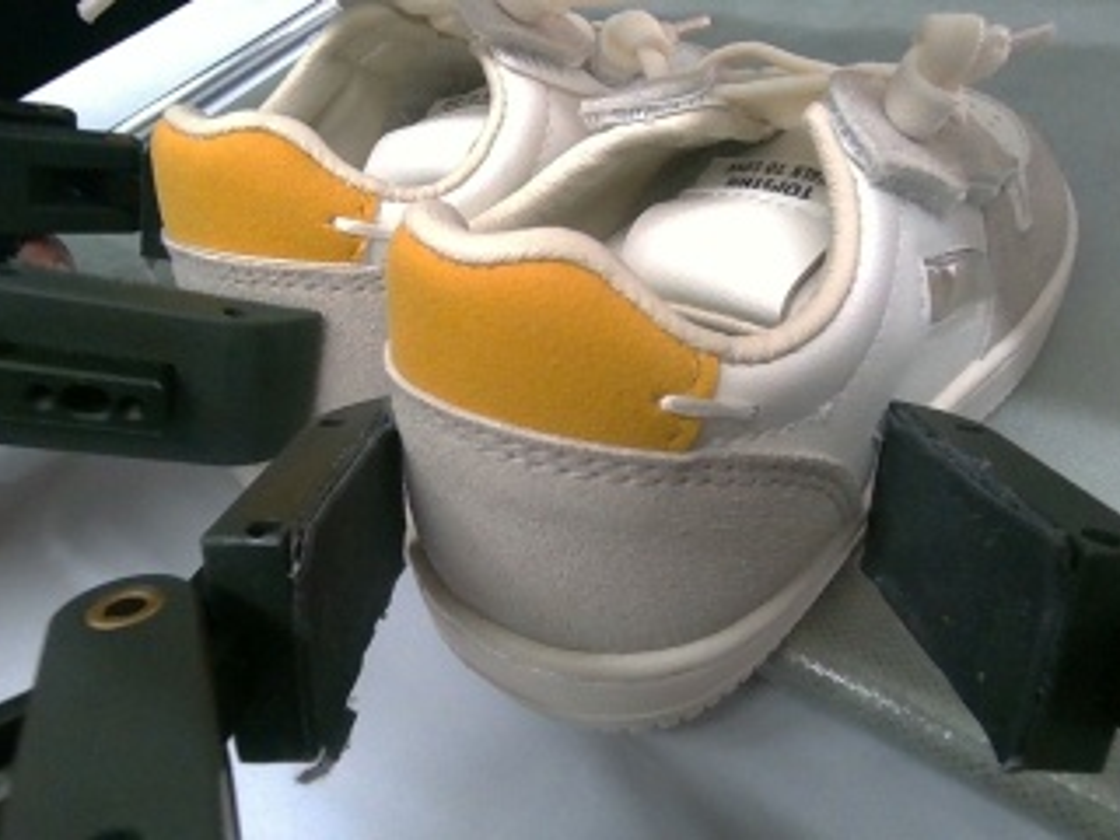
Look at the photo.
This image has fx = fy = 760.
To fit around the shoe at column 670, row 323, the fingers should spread 2.9 inches.
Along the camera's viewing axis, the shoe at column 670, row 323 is 3.1 inches out.
